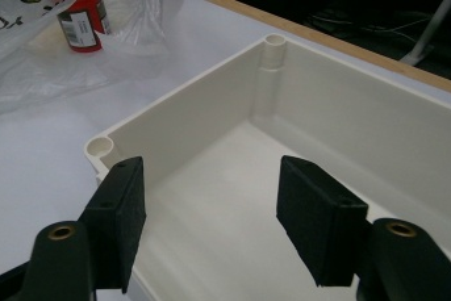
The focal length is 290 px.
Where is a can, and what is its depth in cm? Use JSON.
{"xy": [84, 20], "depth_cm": 36.2}
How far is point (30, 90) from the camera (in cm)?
34.8
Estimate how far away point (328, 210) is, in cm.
7.1
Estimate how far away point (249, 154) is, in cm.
27.0
